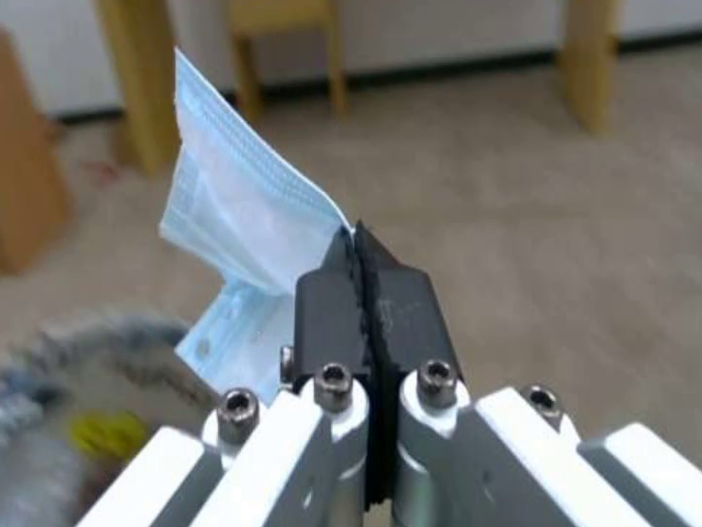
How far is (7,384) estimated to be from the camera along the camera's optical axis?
37.6cm

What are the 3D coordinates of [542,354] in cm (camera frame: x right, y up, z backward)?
(32.2, -11.5, -83.0)

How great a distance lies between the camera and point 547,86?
1.59 m

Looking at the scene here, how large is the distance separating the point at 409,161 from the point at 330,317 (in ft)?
4.20

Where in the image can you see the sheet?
(234, 203)

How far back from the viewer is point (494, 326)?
887 millimetres

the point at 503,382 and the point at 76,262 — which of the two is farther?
the point at 76,262

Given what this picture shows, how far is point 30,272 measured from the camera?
121.2cm

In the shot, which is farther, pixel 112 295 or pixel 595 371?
pixel 112 295

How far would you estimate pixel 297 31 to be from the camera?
1.74 meters

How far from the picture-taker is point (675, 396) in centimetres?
74.8

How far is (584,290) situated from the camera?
0.93 meters

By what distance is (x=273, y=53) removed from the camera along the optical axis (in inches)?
69.91

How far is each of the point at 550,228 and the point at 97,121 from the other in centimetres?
182.9

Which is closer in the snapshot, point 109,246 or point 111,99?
point 109,246

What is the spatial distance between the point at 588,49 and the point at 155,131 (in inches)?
51.14

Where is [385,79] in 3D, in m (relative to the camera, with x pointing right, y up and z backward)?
(0.128, 0.520, -1.803)

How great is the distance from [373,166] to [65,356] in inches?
41.34
